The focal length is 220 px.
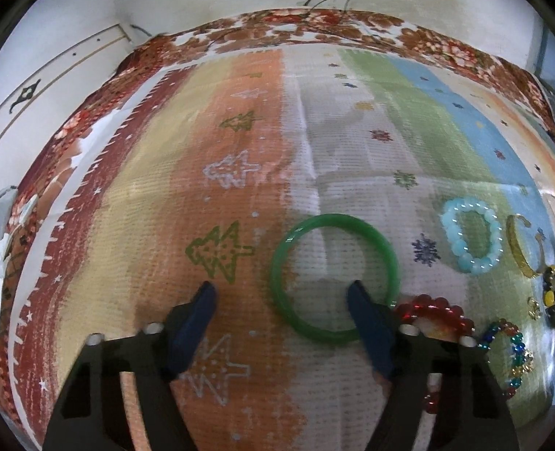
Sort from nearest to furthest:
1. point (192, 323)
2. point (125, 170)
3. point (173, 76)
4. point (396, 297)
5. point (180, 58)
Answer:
point (192, 323), point (396, 297), point (125, 170), point (173, 76), point (180, 58)

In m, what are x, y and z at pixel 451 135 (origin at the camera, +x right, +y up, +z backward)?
(0.204, 0.108, -0.187)

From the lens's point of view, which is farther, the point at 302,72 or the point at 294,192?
the point at 302,72

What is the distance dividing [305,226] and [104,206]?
7.28 inches

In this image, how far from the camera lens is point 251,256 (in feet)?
0.414

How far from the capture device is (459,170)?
156mm

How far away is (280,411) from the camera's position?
77 mm

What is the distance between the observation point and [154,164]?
7.29 inches

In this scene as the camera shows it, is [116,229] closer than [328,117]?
Yes

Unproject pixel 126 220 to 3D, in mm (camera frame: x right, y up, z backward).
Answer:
(-121, 4, -150)

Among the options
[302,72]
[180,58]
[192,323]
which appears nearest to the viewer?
[192,323]

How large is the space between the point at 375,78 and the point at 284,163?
0.256 metres

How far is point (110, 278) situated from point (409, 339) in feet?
0.577

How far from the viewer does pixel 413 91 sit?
0.248 metres

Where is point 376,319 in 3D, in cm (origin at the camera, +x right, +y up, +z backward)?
(3.9, -3.7, -7.7)

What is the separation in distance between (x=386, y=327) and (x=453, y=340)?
7.0 cm

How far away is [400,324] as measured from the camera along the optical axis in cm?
7.2

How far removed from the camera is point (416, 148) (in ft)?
0.565

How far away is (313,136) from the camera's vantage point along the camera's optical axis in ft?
0.605

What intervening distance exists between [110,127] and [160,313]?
1.131ft

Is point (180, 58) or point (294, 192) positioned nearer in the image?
point (294, 192)

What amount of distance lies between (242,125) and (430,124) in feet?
0.702

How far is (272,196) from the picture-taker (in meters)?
0.150
